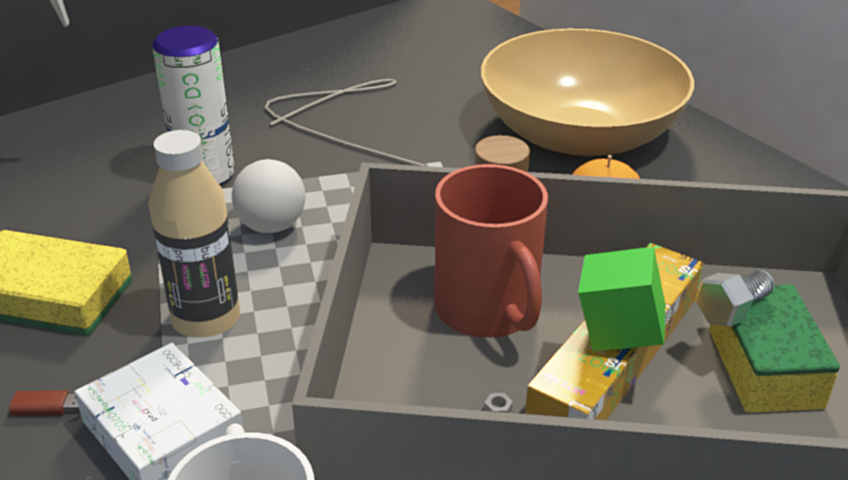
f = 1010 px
in the picture how much farther away the ball at pixel column 268, row 196 is than the box at pixel column 155, row 413 Answer: 164mm
From the camera, how far is the sponge at pixel column 778, row 355? Answer: 657mm
The sponge at pixel column 778, row 355 is how far from the box at pixel column 155, row 413? Answer: 400mm
Guess how far pixel column 809, row 203 is from the lens. Answer: 756mm
Find the distance between the ball at pixel column 268, row 196 and pixel column 641, row 62. Answer: 419mm
Which of pixel column 70, row 82 and pixel column 678, row 428 is at the greater distance from the camera? Answer: pixel column 70, row 82
